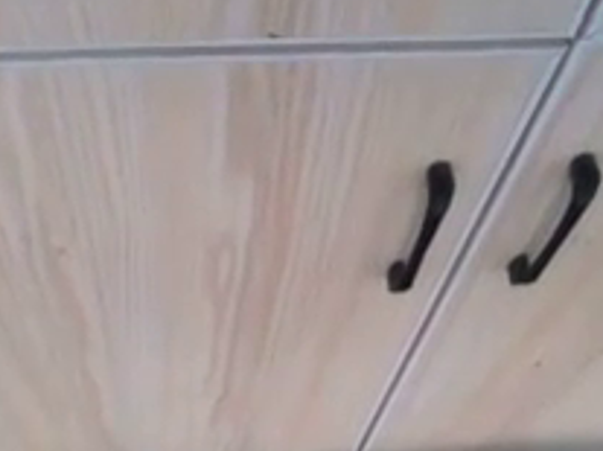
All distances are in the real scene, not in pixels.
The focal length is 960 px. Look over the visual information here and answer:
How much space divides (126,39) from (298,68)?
2.82 inches

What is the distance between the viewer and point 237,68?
39.7 cm

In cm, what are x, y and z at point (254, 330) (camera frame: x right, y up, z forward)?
(-2.9, -6.8, 63.3)

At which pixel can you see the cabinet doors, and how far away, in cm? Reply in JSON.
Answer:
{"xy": [196, 269], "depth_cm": 54.8}

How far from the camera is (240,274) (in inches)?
22.08

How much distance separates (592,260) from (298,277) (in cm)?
17.7

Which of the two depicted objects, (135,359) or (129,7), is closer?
(129,7)

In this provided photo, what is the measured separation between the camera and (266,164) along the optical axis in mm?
462

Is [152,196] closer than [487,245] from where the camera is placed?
Yes

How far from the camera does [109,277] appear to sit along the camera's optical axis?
21.66 inches

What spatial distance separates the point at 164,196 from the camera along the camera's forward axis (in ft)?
1.567

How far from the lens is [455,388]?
772 millimetres

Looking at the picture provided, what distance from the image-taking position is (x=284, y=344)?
659mm

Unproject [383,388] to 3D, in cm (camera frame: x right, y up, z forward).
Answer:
(6.5, -12.7, 75.6)

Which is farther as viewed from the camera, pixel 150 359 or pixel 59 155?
pixel 150 359

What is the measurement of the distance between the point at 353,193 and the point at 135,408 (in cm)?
33.9

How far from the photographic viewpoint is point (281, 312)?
61.3 cm

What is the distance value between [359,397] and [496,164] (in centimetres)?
34.1
